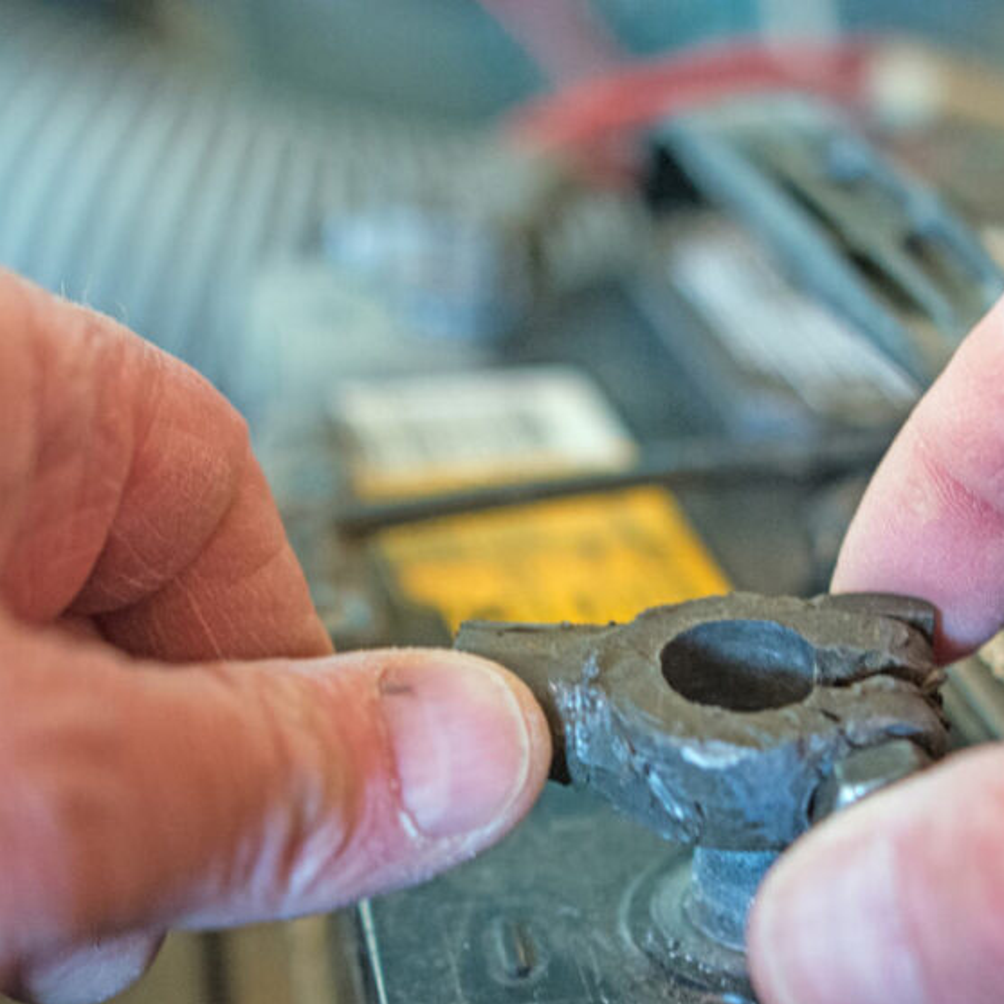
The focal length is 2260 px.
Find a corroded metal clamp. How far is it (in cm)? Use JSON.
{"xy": [729, 705], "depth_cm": 24.6}
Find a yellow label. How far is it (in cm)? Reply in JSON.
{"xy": [554, 557], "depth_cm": 35.7}
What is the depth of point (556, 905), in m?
0.259
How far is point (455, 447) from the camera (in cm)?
39.9
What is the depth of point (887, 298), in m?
0.357
